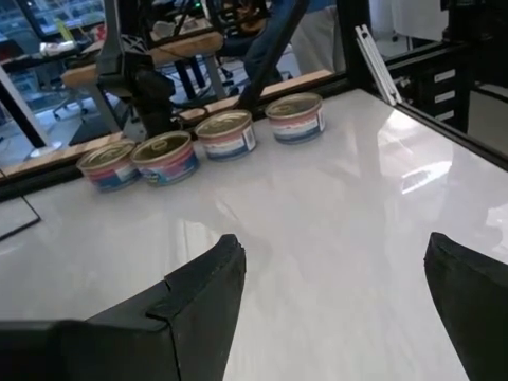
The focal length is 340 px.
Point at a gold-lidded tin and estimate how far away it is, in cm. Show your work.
Position in the image: (225, 132)
Opposite edges: (202, 140), (253, 130)
Size in pixels = sqrt((253 - 202)^2 + (140 - 130)^2) = 52 px
True size: about 7.6 cm
Distance from the camera = focal length * true size / size in pixels = 340 * 7.6 / 52 = 49.7 cm
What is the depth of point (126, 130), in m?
0.613
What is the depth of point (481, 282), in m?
0.076
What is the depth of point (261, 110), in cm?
60.1
